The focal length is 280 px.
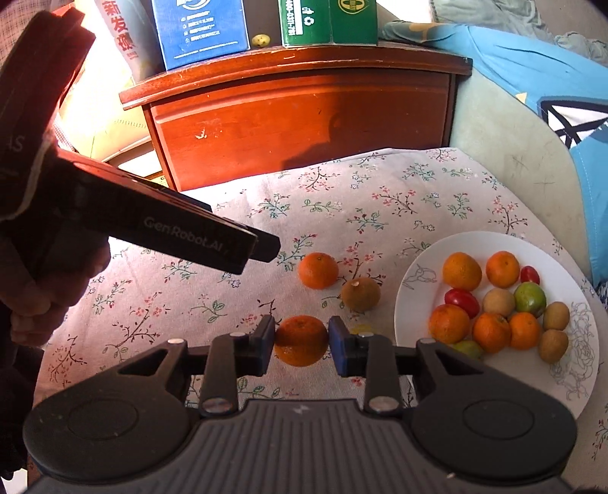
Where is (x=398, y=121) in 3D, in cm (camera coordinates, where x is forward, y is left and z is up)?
(36.6, -14.6, 19.8)

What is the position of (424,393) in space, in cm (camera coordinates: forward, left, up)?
(6.8, -3.5, -3.9)

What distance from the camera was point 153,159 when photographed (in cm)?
45.6

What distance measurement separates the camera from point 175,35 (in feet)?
0.97

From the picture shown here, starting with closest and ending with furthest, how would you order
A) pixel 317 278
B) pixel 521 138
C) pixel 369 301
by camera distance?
pixel 369 301
pixel 317 278
pixel 521 138

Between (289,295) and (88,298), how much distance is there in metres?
0.22

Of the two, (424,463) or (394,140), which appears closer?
(424,463)

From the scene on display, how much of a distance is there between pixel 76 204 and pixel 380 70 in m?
0.37

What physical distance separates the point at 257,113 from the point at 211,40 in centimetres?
15.6

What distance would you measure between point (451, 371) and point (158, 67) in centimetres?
50.8

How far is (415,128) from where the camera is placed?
0.38 meters

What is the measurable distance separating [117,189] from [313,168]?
31.9cm

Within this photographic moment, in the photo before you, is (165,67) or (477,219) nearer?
(477,219)

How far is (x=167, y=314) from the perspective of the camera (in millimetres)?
231

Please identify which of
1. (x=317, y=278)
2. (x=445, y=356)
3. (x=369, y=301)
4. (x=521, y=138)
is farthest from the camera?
(x=521, y=138)

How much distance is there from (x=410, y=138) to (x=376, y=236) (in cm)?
21.9

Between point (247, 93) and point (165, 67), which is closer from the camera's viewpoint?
point (247, 93)

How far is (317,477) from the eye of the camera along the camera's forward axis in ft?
0.12

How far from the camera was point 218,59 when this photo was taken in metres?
0.28

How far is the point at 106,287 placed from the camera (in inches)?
10.15

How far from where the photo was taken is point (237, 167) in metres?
0.38

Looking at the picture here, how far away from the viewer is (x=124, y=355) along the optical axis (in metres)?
0.20

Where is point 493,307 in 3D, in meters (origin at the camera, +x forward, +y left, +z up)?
(0.176, -0.147, -0.039)
